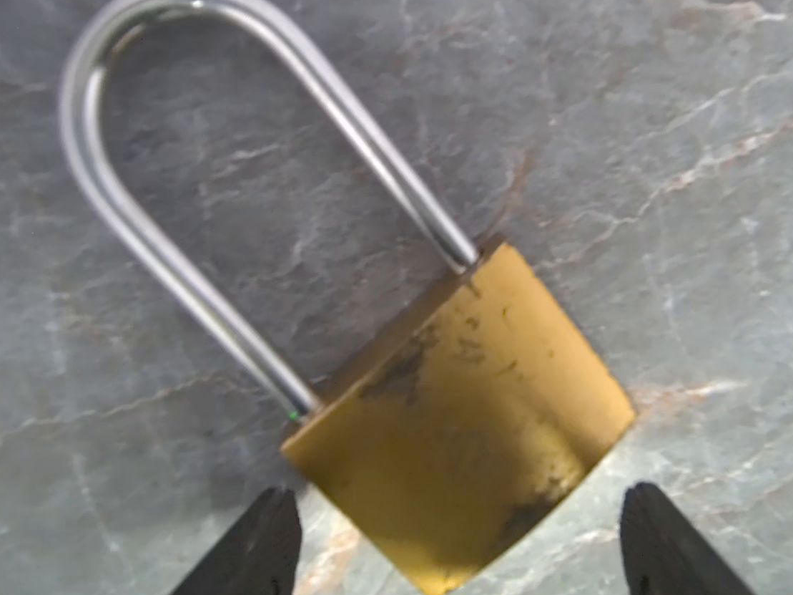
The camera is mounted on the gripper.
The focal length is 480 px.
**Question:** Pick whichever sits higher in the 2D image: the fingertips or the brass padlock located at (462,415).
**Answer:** the brass padlock located at (462,415)

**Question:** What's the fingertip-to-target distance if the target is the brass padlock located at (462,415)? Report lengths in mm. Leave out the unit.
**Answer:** 22

